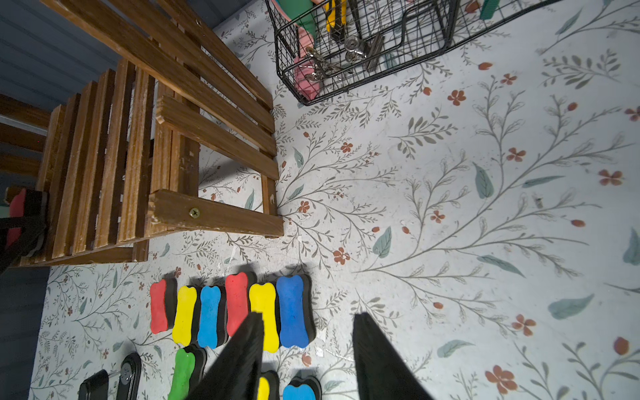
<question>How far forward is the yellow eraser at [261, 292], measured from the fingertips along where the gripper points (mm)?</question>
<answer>Around 135 millimetres.</answer>
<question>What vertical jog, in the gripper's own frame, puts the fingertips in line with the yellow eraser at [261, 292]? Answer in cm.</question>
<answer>Down by 13.5 centimetres.</answer>
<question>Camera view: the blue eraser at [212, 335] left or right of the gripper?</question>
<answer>Left.</answer>
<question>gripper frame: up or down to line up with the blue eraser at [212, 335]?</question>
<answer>Down.</answer>
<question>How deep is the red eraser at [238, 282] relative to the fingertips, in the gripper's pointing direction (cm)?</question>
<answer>Around 15.3 centimetres.</answer>
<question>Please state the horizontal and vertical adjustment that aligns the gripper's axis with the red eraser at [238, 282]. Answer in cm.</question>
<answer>Left by 9.5 centimetres, down by 13.8 centimetres.</answer>
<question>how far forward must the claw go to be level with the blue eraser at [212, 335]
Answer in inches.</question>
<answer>Around 4.9 inches.</answer>
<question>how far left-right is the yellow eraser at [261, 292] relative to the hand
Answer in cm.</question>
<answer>Left by 6.2 centimetres.</answer>
